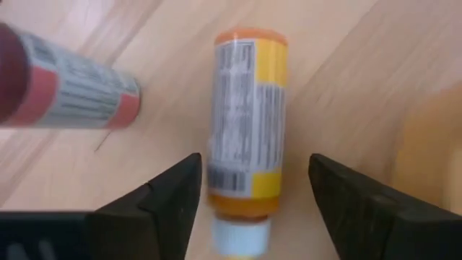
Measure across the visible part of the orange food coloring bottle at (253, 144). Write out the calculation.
Real size ≈ 3.2 cm
Opposite edges: (209, 141), (283, 146)
Size in the image = sqrt((283 - 209)^2 + (146 - 141)^2) = 74 px
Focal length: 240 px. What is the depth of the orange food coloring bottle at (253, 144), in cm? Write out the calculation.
Distance = focal length * real size / size in the image = 240 * 3.2 / 74 = 10.4 cm
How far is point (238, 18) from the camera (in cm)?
13.2
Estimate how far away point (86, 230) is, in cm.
3.8
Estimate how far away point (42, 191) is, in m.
0.147
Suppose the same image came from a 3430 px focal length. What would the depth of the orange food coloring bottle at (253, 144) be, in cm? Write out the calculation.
Distance = focal length * real size / size in the image = 3430 * 3.2 / 74 = 148.3 cm
